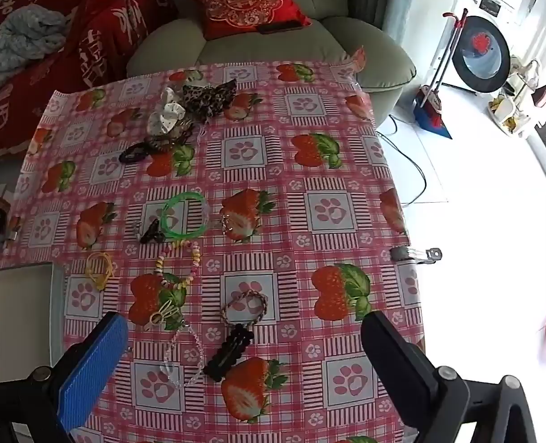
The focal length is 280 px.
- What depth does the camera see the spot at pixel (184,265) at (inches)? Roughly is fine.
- Approximately 15 inches.
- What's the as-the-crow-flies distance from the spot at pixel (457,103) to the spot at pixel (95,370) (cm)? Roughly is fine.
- Approximately 219 centimetres.
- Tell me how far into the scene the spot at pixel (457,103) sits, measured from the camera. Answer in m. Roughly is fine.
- Approximately 1.51 metres.
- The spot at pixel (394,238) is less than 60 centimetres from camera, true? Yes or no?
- Yes.
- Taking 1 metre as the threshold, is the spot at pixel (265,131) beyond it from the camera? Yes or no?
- No.
